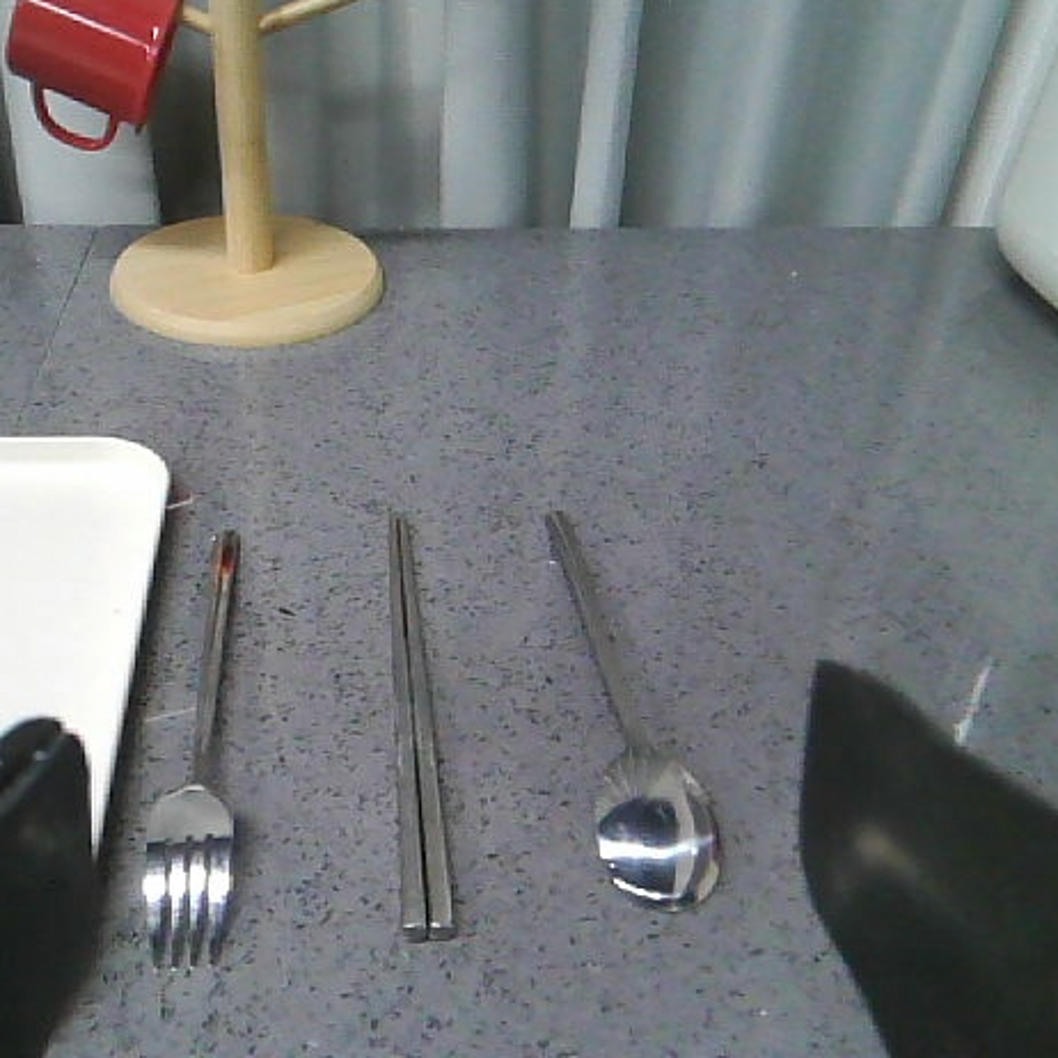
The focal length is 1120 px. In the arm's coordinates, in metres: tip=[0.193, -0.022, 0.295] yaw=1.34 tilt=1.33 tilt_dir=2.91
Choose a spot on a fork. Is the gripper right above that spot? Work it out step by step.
Fork: pixel (188, 839)
Going straight down, the gripper lands: below the picture
Gap right in the picture ≈ -0.077 m
Gap up in the picture ≈ 0.135 m
Picture right, in the arm's axes = (cos(yaw), sin(yaw)) = (cos(1.34), sin(1.34)) = (0.229, 0.973)
Picture up, in the arm's axes = (-sin(yaw), cos(yaw)) = (-0.973, 0.229)
Move = gap right × picture right + gap up × picture up = -0.077 × (0.229, 0.973) + 0.135 × (-0.973, 0.229) = (-0.149, -0.044) m
Goal = tip + move = (0.193, -0.022) + (-0.149, -0.044) = (0.044, -0.066) m
Distance to move = √((-0.149)² + (-0.044)²) = 0.155 m
Lined up (within 0.02 m)? 0.155 ≥ 0.02, so no
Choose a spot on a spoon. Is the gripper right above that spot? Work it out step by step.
Spoon: pixel (656, 818)
Going straight down, the gripper lands: below the picture
Gap right in the picture ≈ 0.061 m
Gap up in the picture ≈ 0.147 m
Picture right, in the arm's axes = (cos(yaw), sin(yaw)) = (cos(1.34), sin(1.34)) = (0.229, 0.973)
Picture up, in the arm's axes = (-sin(yaw), cos(yaw)) = (-0.973, 0.229)
Move = gap right × picture right + gap up × picture up = 0.061 × (0.229, 0.973) + 0.147 × (-0.973, 0.229) = (-0.129, 0.093) m
Goal = tip + move = (0.193, -0.022) + (-0.129, 0.093) = (0.064, 0.071) m
Distance to move = √((-0.129)² + 0.093²) = 0.159 m
Lined up (within 0.02 m)? 0.159 ≥ 0.02, so no
